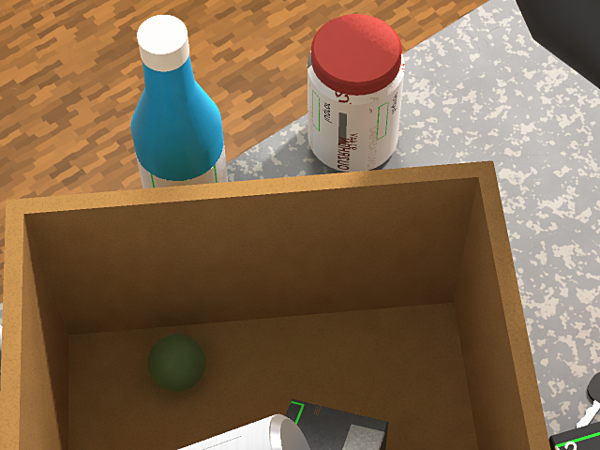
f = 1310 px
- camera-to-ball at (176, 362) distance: 884 millimetres
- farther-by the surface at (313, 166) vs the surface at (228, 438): 267 millimetres
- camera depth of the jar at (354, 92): 920 millimetres
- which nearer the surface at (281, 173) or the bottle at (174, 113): The bottle at (174, 113)
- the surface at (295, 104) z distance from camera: 2102 millimetres
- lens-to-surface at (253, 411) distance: 906 millimetres
